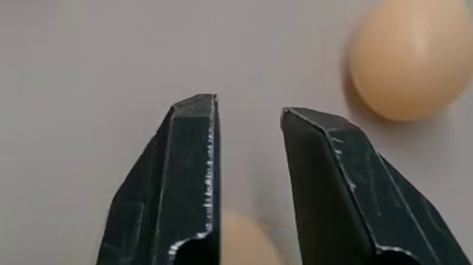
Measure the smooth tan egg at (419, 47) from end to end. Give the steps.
True span ≈ 4.3 cm
Endpoints: (367, 105), (463, 0)
Span in the image = √((463 − 367)² + (105 − 0)²) = 142 px
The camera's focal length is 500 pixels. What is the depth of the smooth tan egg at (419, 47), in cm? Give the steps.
Distance = focal length × true span ÷ span in the image = 500 × 4.3 ÷ 142 = 15.1 cm
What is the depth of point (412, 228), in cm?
6.3
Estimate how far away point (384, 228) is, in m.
0.063
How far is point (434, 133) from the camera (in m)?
0.165
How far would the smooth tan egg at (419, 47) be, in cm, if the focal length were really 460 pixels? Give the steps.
Distance = focal length × true span ÷ span in the image = 460 × 4.3 ÷ 142 = 13.9 cm
